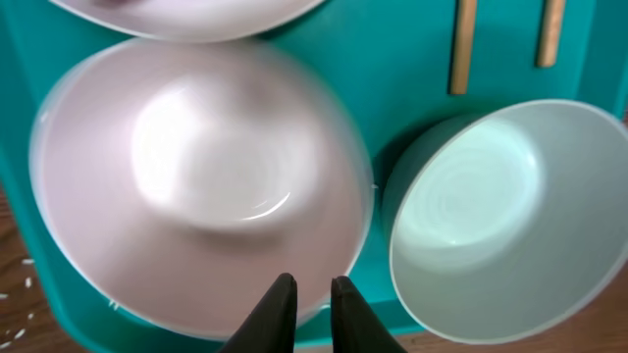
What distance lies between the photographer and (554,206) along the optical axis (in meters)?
0.17

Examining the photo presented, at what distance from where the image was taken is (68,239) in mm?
126

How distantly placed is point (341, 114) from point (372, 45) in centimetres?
3.5

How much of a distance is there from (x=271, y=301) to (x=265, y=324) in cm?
1.0

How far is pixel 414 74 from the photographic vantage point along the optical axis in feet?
0.52

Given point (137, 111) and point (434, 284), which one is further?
point (434, 284)

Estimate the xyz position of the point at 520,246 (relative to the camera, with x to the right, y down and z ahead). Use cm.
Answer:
(12.0, 4.0, 18.5)

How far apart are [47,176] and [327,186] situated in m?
0.12

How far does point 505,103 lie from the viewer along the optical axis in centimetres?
16.8

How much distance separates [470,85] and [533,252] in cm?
10.2

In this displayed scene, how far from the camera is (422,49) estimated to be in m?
0.15

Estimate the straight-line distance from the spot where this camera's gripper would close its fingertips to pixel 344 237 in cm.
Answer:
5.5

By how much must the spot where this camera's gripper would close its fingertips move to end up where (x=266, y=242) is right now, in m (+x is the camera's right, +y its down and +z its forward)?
(-0.024, -0.001, 0.067)

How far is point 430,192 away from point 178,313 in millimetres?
137

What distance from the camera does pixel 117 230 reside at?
140mm

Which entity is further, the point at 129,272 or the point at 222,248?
the point at 222,248

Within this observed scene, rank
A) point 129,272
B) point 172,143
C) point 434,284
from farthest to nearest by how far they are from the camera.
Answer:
point 434,284 → point 172,143 → point 129,272

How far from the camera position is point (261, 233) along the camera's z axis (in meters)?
0.17

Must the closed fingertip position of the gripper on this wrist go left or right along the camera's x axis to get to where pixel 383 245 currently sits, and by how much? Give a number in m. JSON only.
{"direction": "right", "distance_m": 0.041}

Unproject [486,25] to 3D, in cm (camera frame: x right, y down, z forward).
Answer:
(8.4, -7.4, 15.5)

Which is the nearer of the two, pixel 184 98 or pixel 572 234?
pixel 184 98

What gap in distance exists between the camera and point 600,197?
0.503 ft

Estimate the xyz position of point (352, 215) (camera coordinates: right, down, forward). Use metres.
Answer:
(0.017, 0.017, 0.147)

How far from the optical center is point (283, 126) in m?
0.15

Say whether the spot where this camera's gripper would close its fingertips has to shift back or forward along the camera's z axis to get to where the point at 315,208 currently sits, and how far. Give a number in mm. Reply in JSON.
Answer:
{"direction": "forward", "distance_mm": 64}

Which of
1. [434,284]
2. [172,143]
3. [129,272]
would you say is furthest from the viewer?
[434,284]
